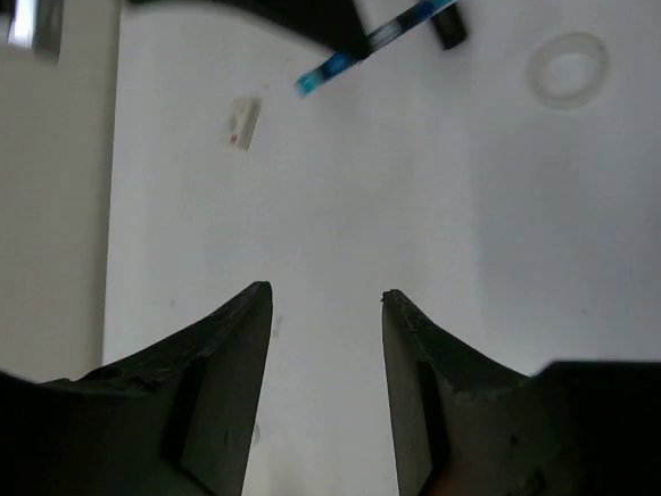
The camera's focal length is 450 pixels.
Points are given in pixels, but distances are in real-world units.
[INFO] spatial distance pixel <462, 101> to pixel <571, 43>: 0.090 metres
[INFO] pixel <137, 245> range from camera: 0.588 metres
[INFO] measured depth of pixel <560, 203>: 0.325 metres
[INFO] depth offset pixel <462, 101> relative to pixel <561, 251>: 0.055 metres
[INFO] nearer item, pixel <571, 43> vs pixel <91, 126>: pixel <571, 43>
